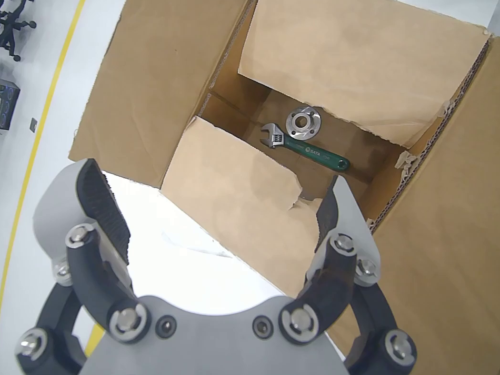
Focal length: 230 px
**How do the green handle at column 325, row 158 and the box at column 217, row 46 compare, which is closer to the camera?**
the box

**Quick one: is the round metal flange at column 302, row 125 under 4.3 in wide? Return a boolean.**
true

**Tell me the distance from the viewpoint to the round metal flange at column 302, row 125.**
38.5 cm

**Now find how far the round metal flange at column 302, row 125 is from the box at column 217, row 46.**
19.5 cm

